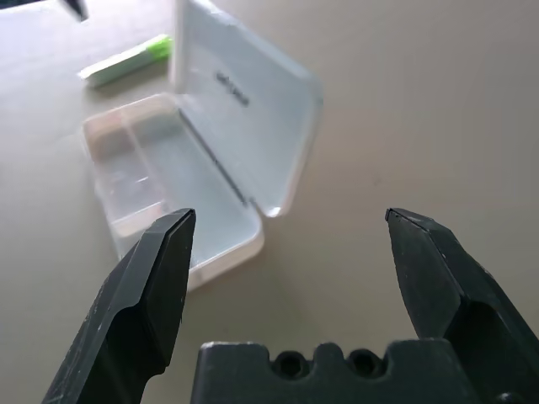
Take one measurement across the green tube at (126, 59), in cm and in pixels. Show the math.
Real span ≈ 2.5 cm
Edges: (123, 52), (132, 72)
Span in the image = sqrt((132 - 123)^2 + (72 - 52)^2) = 22 px
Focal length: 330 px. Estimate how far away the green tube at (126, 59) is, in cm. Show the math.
Distance from the camera = focal length * real span / span in the image = 330 * 2.5 / 22 = 37.5 cm
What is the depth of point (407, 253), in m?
0.10
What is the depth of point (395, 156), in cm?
25.5
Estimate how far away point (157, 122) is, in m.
0.30
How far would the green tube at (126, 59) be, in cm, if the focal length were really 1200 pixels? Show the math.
Distance from the camera = focal length * real span / span in the image = 1200 * 2.5 / 22 = 136.4 cm
